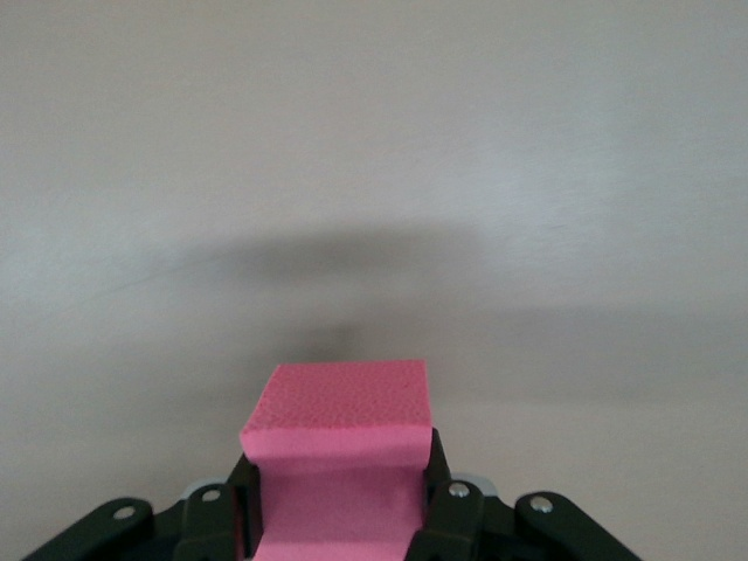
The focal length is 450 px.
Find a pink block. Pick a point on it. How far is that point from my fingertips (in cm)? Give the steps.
Where the fingertips would meet: at (347, 447), depth: about 16.4 cm
Pink block: at (336, 435), depth: about 12.4 cm
Ahead = object depth - fingertip depth = 12.4 - 16.4 = -4.0 cm
Right of the fingertips: about 0.0 cm
Down from the fingertips: about -1.8 cm
Straight-line distance = sqrt(ahead^2 + right^2 + down^2) = sqrt((-4.0)^2 + 0.0^2 + (-1.8)^2) = 4.4 cm
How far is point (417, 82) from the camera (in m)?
0.282
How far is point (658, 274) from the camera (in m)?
0.278
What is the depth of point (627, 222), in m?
0.277
